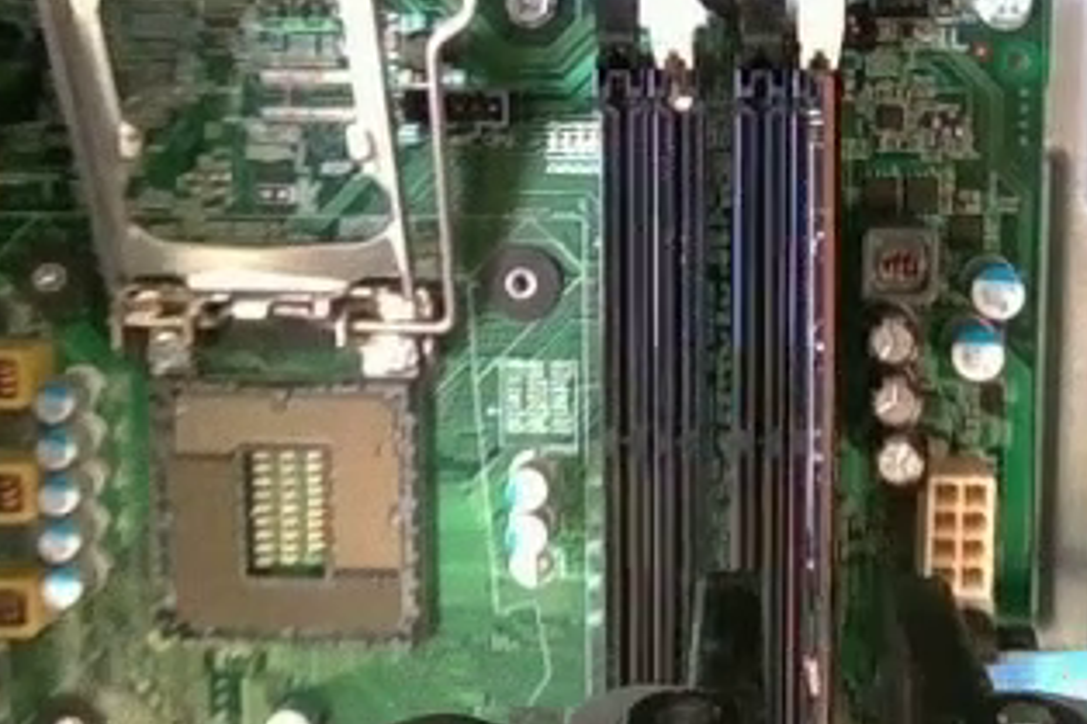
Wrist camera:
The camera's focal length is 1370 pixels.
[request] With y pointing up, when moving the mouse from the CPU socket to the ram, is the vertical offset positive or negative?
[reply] positive
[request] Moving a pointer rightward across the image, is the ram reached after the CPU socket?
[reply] yes
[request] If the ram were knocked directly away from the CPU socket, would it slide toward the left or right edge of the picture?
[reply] right
